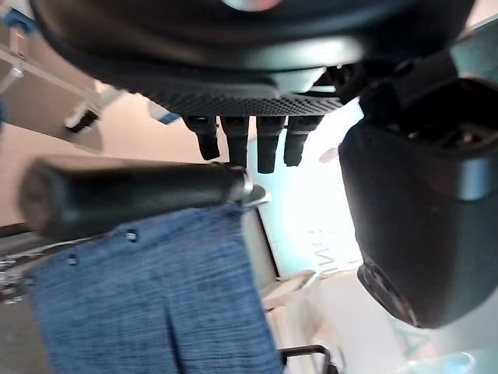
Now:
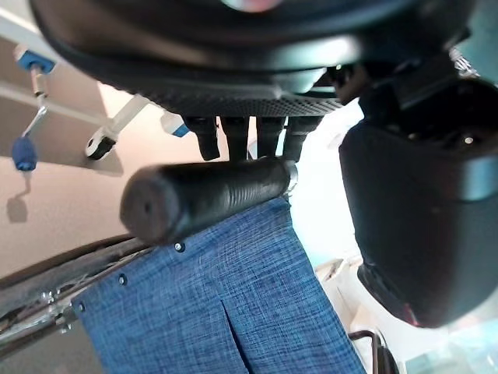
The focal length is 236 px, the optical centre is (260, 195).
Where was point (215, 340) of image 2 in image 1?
[152, 336]
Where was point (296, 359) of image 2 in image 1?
[226, 367]
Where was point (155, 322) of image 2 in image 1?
[98, 309]
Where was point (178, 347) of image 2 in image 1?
[116, 337]
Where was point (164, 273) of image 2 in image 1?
[114, 260]
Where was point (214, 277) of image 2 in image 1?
[161, 273]
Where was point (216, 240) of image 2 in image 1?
[169, 236]
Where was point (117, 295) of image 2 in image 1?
[66, 275]
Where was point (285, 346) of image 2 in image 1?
[217, 352]
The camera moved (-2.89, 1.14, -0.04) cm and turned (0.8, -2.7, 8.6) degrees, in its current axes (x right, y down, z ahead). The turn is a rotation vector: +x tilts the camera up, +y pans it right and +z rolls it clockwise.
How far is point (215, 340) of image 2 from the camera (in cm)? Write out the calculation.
Match in image 1: (152, 336)
Lens distortion: small
Corrected for the turn = (152, 336) rotated by (-0.8, 2.7, -8.6) degrees = (186, 352)
Disparity in x = 186 - 215 = -29 px
Pixels from centre = 186 - 260 = -74 px
Depth = (focal length * move right - pixels from centre * move ahead) / disparity = (236 * (-2.89) - (-74) * (-0.04)) / (-29) = (-682.04 - 2.96) / (-29) = -685 / (-29) = 23.6 cm
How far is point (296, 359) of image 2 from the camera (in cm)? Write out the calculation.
Match in image 1: (226, 367)
Lens distortion: small
Corrected for the turn = (226, 367) rotated by (-0.8, 2.7, -8.6) degrees = (263, 374)
Disparity in x = 263 - 296 = -33 px
Pixels from centre = 263 - 260 = 3 px
Depth = (focal length * move right - pixels from centre * move ahead) / disparity = (236 * (-2.89) - 3 * (-0.04)) / (-33) = (-682.04 - (-0.12)) / (-33) = -681.92 / (-33) = 20.7 cm
